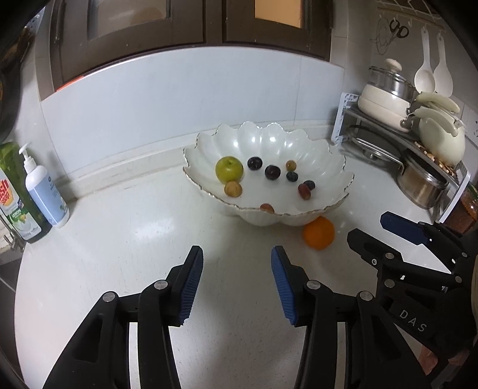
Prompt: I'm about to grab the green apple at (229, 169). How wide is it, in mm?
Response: approximately 46 mm

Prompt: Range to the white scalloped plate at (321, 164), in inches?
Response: approximately 13.0 in

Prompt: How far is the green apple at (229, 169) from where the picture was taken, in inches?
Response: approximately 11.7 in

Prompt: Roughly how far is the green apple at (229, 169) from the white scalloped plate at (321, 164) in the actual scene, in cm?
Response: approximately 18.3 cm

